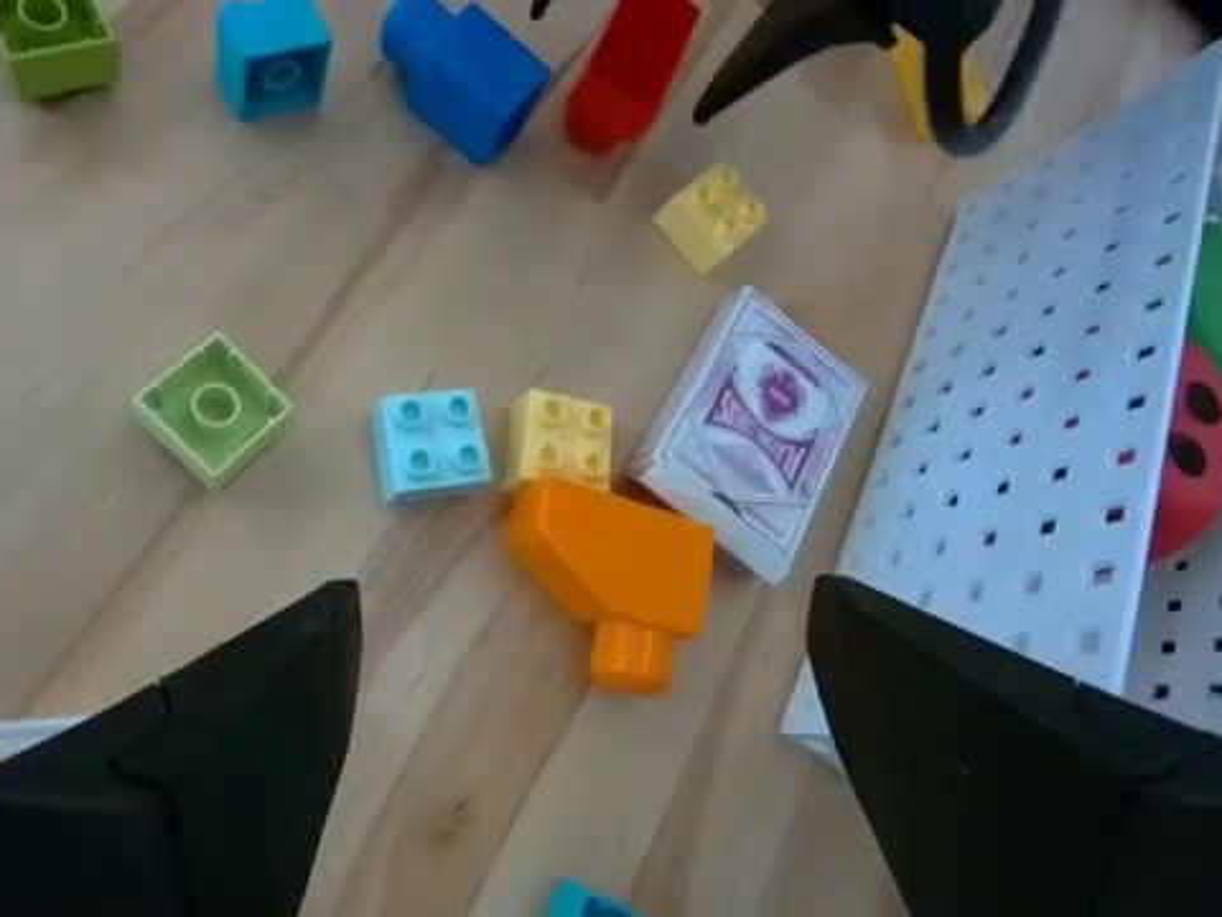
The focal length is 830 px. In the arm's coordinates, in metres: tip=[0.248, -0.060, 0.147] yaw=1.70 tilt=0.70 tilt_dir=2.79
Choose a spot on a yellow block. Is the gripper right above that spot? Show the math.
Yellow block: pixel (561, 434)
Going straight down, the gripper lands at: (362, 654)
Error right in the image ≈ 0.060 m
Error up in the image ≈ 0.072 m
Image right, in the arm's axes = (cos(yaw), sin(yaw)) = (cos(1.70), sin(1.70)) = (-0.129, 0.992)
Image up, in the arm's axes = (-sin(yaw), cos(yaw)) = (-0.992, -0.129)
Move = error right · image right + error up · image up = 0.060 · (-0.129, 0.992) + 0.072 · (-0.992, -0.129) = (-0.079, 0.050) m
New position = tip + move = (0.248, -0.060) + (-0.079, 0.050) = (0.169, -0.010) m
Length of the move = √((-0.079)² + 0.050²) = 0.093 m
Lined up (within 0.02 m)? 0.093 ≥ 0.02, so no
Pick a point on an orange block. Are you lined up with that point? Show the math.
Orange block: pixel (617, 566)
Going straight down, the gripper lands at: (362, 654)
Error right in the image ≈ 0.073 m
Error up in the image ≈ 0.026 m
Image right, in the arm's axes = (cos(yaw), sin(yaw)) = (cos(1.70), sin(1.70)) = (-0.129, 0.992)
Image up, in the arm's axes = (-sin(yaw), cos(yaw)) = (-0.992, -0.129)
Move = error right · image right + error up · image up = 0.073 · (-0.129, 0.992) + 0.026 · (-0.992, -0.129) = (-0.035, 0.069) m
New position = tip + move = (0.248, -0.060) + (-0.035, 0.069) = (0.213, 0.009) m
Length of the move = √((-0.035)² + 0.069²) = 0.077 m
Lined up (within 0.02 m)? 0.077 ≥ 0.02, so no
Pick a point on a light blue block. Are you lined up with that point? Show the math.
Light blue block: pixel (436, 441)
Going straight down, the gripper lands at: (362, 654)
Error right in the image ≈ 0.017 m
Error up in the image ≈ 0.064 m
Image right, in the arm's axes = (cos(yaw), sin(yaw)) = (cos(1.70), sin(1.70)) = (-0.129, 0.992)
Image up, in the arm's axes = (-sin(yaw), cos(yaw)) = (-0.992, -0.129)
Move = error right · image right + error up · image up = 0.017 · (-0.129, 0.992) + 0.064 · (-0.992, -0.129) = (-0.066, 0.009) m
New position = tip + move = (0.248, -0.060) + (-0.066, 0.009) = (0.182, -0.051) m
Length of the move = √((-0.066)² + 0.009²) = 0.067 m
Lined up (within 0.02 m)? 0.067 ≥ 0.02, so no
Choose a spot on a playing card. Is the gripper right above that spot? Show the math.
Playing card: pixel (757, 424)
Going straight down, the gripper lands at: (362, 654)
Error right in the image ≈ 0.140 m
Error up in the image ≈ 0.084 m
Image right, in the arm's axes = (cos(yaw), sin(yaw)) = (cos(1.70), sin(1.70)) = (-0.129, 0.992)
Image up, in the arm's axes = (-sin(yaw), cos(yaw)) = (-0.992, -0.129)
Move = error right · image right + error up · image up = 0.140 · (-0.129, 0.992) + 0.084 · (-0.992, -0.129) = (-0.101, 0.128) m
New position = tip + move = (0.248, -0.060) + (-0.101, 0.128) = (0.147, 0.068) m
Length of the move = √((-0.101)² + 0.128²) = 0.163 m
Lined up (within 0.02 m)? 0.163 ≥ 0.02, so no
